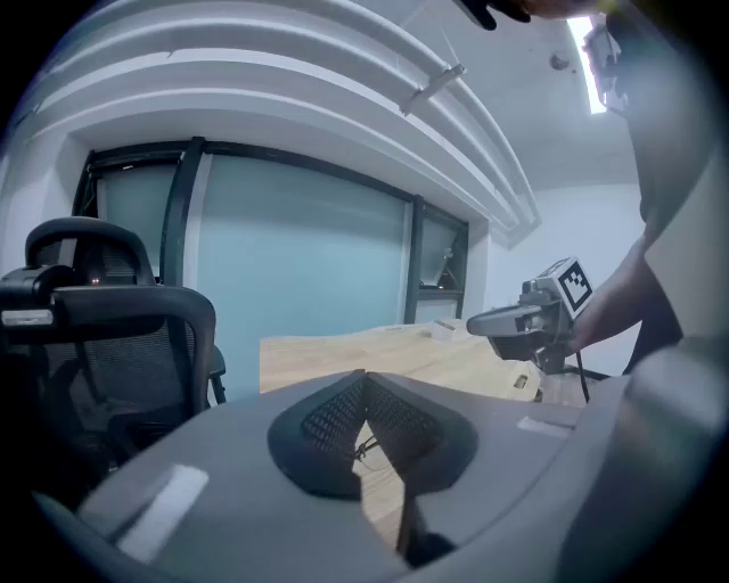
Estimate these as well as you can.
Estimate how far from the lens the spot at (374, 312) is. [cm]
Roughly 151.5 cm.

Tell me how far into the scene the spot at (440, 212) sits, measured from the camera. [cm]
It's 180.1 cm away.

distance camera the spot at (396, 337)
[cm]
Around 87.4 cm.

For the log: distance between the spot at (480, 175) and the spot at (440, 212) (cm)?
They're about 59.0 cm apart.

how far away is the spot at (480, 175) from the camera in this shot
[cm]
Maybe 137.8 cm.

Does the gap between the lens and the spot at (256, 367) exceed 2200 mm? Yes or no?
no

